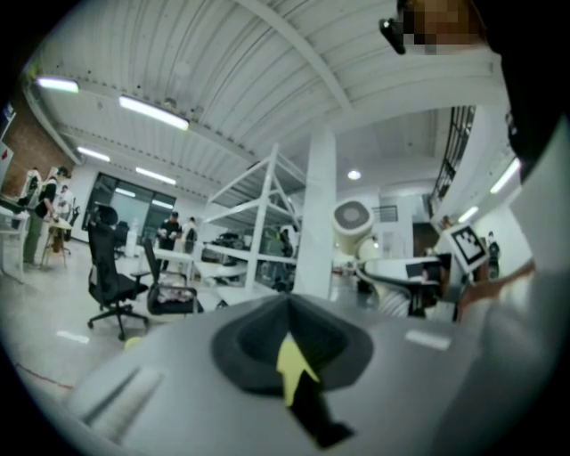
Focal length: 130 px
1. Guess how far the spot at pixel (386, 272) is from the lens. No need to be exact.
about 15 centimeters
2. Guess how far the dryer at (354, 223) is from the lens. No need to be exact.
about 21 centimeters
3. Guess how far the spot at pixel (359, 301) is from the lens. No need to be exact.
about 232 centimeters
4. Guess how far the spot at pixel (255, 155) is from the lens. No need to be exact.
about 252 centimeters
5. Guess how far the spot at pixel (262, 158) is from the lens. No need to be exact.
about 262 centimeters
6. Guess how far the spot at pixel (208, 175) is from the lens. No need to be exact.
about 345 centimeters
